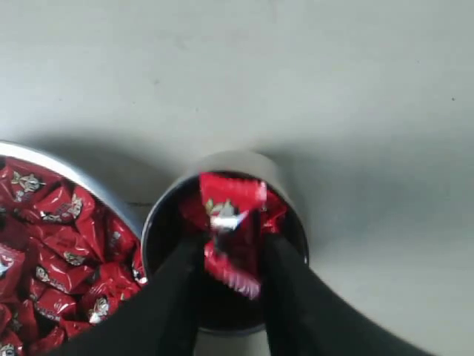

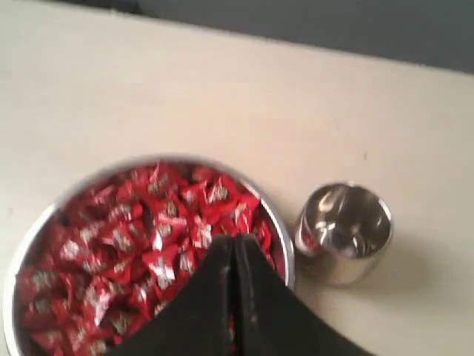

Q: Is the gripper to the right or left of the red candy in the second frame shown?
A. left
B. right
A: B
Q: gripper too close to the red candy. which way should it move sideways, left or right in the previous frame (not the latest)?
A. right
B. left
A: A
